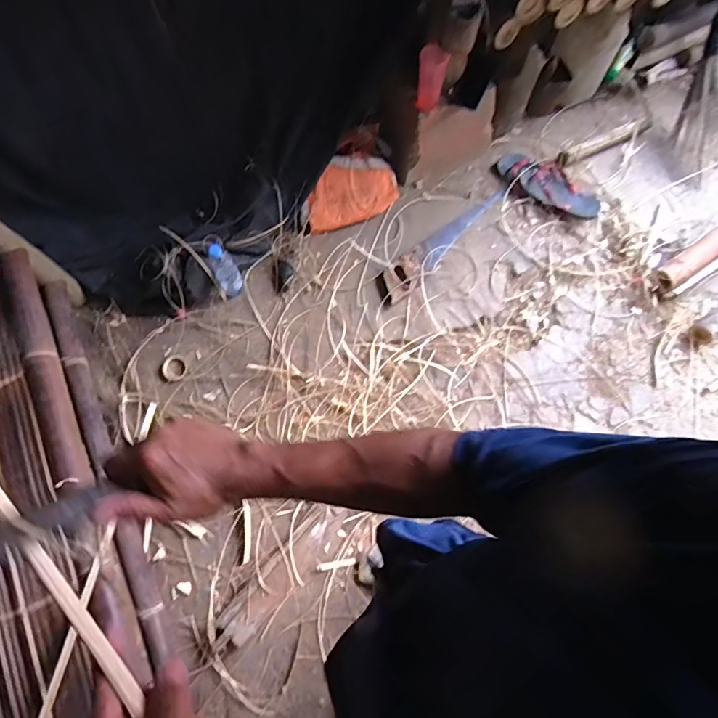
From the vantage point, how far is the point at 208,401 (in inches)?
54.70

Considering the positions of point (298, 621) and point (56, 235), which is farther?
point (56, 235)

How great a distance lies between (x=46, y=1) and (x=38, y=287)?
67.6 cm

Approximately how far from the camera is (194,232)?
1477 mm

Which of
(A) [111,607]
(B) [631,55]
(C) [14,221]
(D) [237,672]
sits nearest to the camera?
(A) [111,607]

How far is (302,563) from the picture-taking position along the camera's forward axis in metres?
1.243

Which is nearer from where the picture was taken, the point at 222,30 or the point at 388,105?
the point at 222,30

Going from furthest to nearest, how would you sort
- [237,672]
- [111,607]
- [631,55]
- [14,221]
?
[631,55], [14,221], [237,672], [111,607]

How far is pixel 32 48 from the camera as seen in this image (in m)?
1.167

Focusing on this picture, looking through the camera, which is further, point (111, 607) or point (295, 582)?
point (295, 582)

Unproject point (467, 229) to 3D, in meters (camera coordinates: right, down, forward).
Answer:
(0.330, -0.394, 1.507)

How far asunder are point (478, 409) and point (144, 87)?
1290 millimetres

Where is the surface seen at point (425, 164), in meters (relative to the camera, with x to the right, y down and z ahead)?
(0.198, -0.592, 1.500)

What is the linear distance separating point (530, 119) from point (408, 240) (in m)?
0.556

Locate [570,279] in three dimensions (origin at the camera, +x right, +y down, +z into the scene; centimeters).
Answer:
(64.5, -24.2, 152.1)

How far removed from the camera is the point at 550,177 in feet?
4.992

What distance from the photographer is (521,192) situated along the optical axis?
1525mm

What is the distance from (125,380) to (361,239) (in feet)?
2.715

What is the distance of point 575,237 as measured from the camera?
1.515 m

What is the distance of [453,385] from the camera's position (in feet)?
4.581

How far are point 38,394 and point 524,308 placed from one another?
132.9 cm

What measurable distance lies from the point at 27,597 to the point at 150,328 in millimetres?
771

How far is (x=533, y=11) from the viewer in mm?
1219
